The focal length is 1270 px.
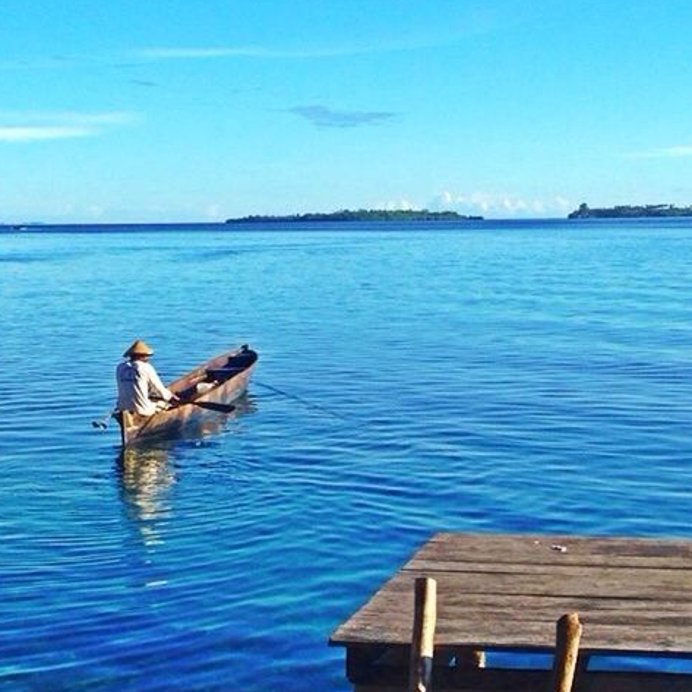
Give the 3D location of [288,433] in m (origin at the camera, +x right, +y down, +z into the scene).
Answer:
(-1.31, 2.03, 29.27)

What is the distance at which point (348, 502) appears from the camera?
21749 millimetres

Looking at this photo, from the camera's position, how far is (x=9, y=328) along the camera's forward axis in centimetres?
5771

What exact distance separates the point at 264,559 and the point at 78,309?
176 ft

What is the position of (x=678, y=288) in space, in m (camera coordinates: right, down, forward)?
(20.39, -3.48, 77.82)

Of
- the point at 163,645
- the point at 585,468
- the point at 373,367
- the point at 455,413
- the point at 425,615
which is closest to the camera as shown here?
the point at 425,615

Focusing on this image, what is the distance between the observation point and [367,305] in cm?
7035

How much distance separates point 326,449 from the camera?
88.0ft

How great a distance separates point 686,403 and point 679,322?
23711 millimetres

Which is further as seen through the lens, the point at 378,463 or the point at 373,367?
the point at 373,367

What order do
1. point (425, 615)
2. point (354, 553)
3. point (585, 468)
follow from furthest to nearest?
point (585, 468) > point (354, 553) > point (425, 615)

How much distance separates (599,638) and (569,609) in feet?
1.96

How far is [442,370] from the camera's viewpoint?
3968 centimetres

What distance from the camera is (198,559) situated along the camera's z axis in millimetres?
18332

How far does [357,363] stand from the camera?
139 feet

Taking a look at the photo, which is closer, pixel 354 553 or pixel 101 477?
pixel 354 553

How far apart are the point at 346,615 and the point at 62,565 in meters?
4.53

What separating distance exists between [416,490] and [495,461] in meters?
2.96

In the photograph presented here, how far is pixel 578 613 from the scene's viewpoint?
884cm

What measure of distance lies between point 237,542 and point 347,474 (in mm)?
5063

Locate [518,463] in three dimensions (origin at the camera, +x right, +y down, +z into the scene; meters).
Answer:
(3.35, 2.28, 24.67)

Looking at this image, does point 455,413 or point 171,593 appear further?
point 455,413

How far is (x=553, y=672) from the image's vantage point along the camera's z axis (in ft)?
26.3
